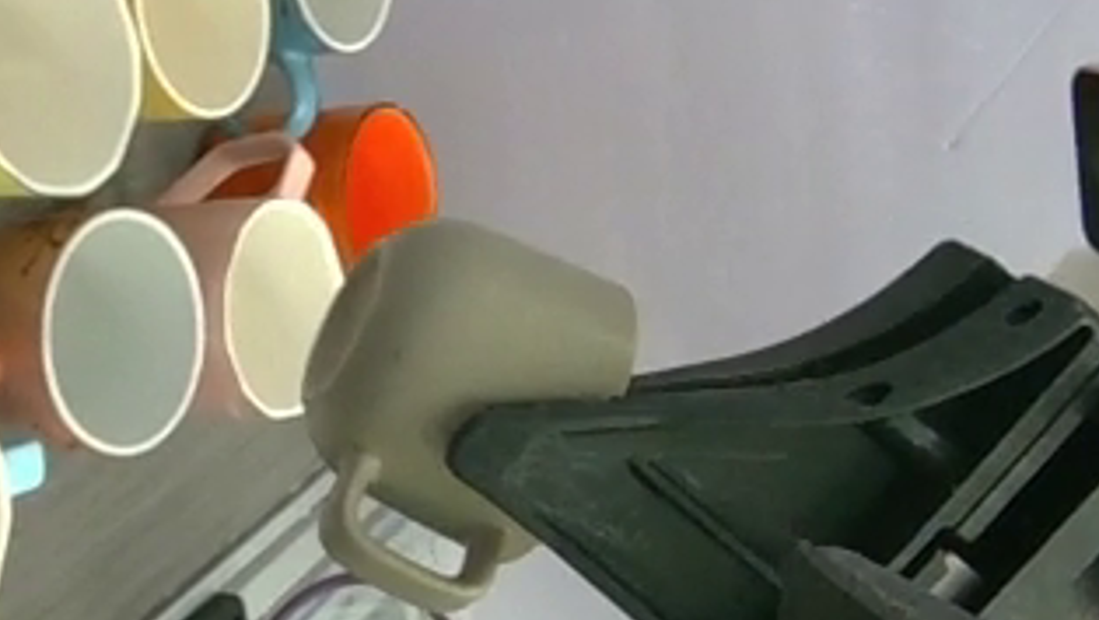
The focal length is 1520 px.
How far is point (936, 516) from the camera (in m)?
0.285
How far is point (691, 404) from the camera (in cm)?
29.8
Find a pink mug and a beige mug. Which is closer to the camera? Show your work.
Pink mug: pixel (264, 260), depth ≈ 56.5 cm
Beige mug: pixel (470, 324), depth ≈ 30.5 cm
Compare the depths: 30.5 < 56.5
Answer: beige mug
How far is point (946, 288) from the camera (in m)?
0.312
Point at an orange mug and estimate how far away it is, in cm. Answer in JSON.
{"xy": [369, 148], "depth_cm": 67.5}
